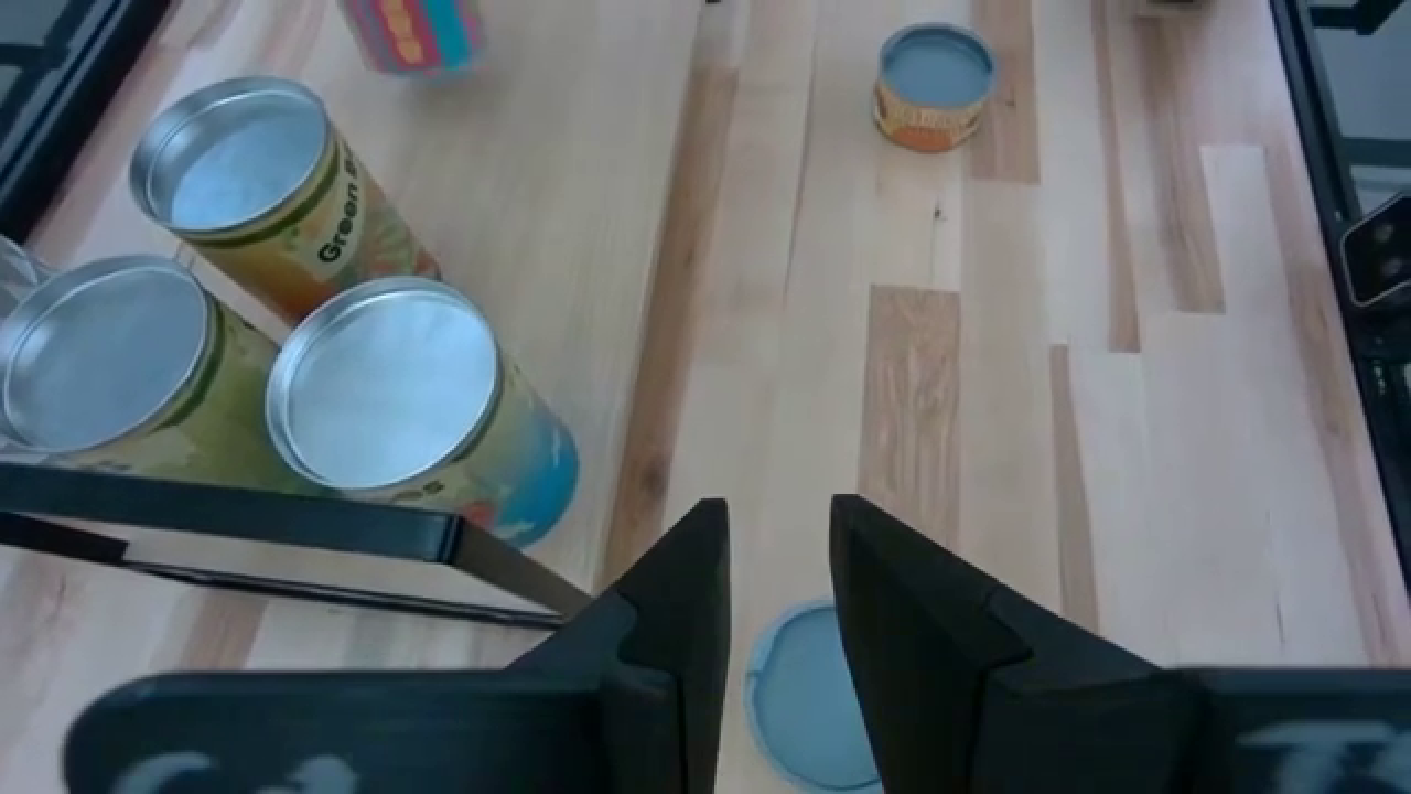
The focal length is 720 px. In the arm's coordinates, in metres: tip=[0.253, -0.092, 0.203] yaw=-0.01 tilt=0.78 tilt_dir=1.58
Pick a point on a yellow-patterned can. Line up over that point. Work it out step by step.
Yellow-patterned can: pixel (938, 58)
Going straight down, the gripper lands at: (753, 646)
Offset right in the picture ≈ 0.112 m
Offset up in the picture ≈ 0.313 m
Picture right, in the arm's axes = (cos(yaw), sin(yaw)) = (cos(-0.01), sin(-0.01)) = (1.000, -0.010)
Picture up, in the arm's axes = (-sin(yaw), cos(yaw)) = (0.010, 1.000)
Move = offset right * picture right + offset up * picture up = 0.112 * (1.000, -0.010) + 0.313 * (0.010, 1.000) = (0.115, 0.312) m
Goal = tip + move = (0.253, -0.092) + (0.115, 0.312) = (0.368, 0.220) m
Distance to move = sqrt(0.115^2 + 0.312^2) = 0.333 m
Lined up already (within 0.02 m)? 0.333 >= 0.02, so no
